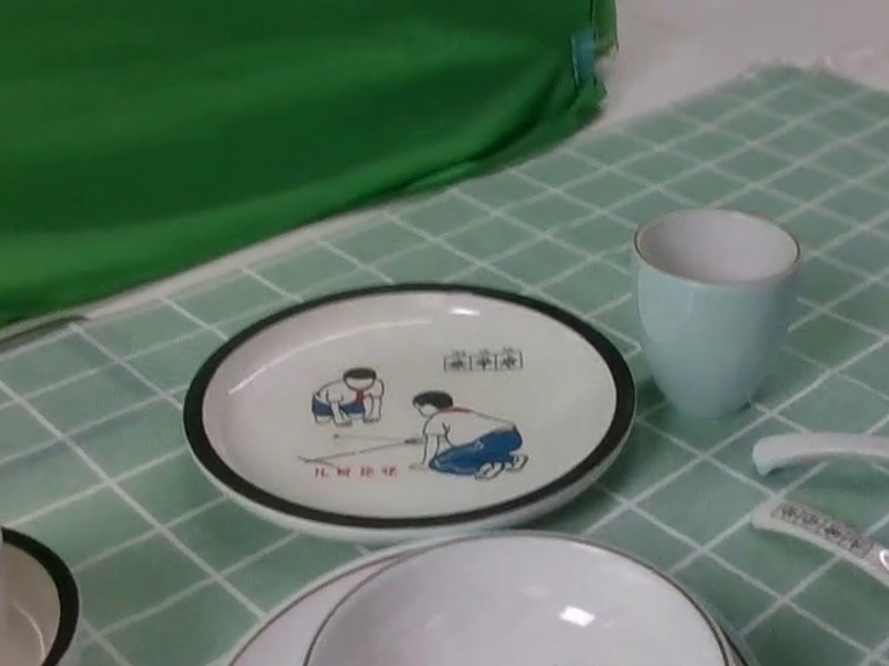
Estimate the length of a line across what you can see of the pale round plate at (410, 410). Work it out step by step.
Actual size ≈ 18.8 cm
Edge pixels: (186, 436), (633, 387)
Size in the image = √((633 − 186)² + (436 − 387)²) = 450 px
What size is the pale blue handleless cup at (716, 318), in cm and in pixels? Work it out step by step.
Actual size ≈ 9.5 cm
Edge pixels: (716, 209), (716, 416)
Size in the image = 416 − 209 = 207 px
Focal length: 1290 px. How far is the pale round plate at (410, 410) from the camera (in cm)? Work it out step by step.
Distance from the camera = focal length × actual size ÷ size in the image = 1290 × 18.8 ÷ 450 = 53.9 cm
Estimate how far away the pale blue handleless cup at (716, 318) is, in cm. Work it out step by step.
Distance from the camera = focal length × actual size ÷ size in the image = 1290 × 9.5 ÷ 207 = 59.2 cm
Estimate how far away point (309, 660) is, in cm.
38.2
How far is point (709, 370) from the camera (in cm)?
56.3
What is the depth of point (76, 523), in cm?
51.0
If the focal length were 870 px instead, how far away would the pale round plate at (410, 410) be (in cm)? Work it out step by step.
Distance from the camera = focal length × actual size ÷ size in the image = 870 × 18.8 ÷ 450 = 36.3 cm
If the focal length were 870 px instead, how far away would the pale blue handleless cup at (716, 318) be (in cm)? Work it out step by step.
Distance from the camera = focal length × actual size ÷ size in the image = 870 × 9.5 ÷ 207 = 39.9 cm
